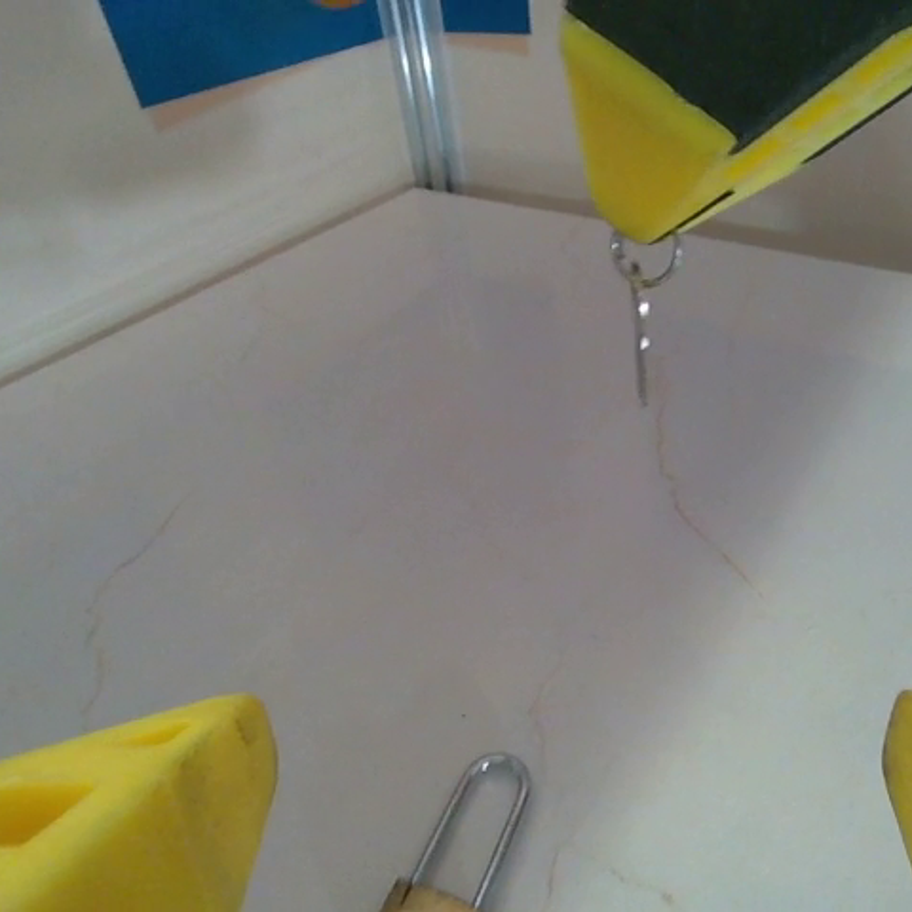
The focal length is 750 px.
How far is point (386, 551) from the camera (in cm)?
33.7
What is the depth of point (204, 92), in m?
0.556
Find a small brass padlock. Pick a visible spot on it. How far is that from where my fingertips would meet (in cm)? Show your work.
Where the fingertips would meet: pixel (577, 733), depth ≈ 9.4 cm
Small brass padlock: pixel (415, 888), depth ≈ 21.2 cm
Forward = object depth - fingertip depth = 21.2 - 9.4 = 11.8 cm
Right of the fingertips ≈ -4.4 cm
Down from the fingertips ≈ 8.9 cm
Distance = √(forward² + right² + down²) = √(11.8² + (-4.4)² + 8.9²) = 15.4 cm
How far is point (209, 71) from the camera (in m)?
0.556
